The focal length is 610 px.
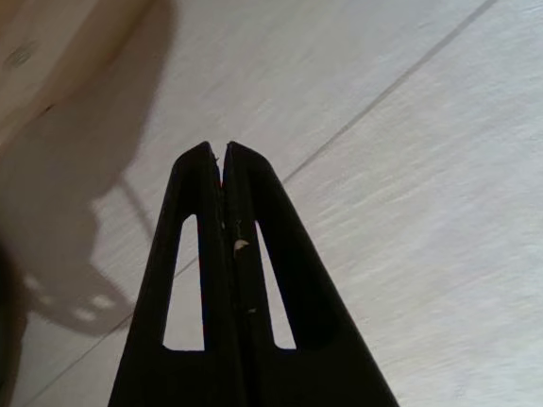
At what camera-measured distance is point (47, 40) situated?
0.23 meters

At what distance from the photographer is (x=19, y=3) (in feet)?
0.59

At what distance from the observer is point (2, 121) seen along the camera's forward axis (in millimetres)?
253

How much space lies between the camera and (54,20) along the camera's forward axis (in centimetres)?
21.8

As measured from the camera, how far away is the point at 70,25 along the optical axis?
23.9 cm

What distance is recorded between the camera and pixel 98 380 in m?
0.56

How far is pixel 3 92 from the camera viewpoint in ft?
0.75

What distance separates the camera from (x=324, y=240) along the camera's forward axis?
1.276 ft

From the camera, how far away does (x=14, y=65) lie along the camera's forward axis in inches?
8.48
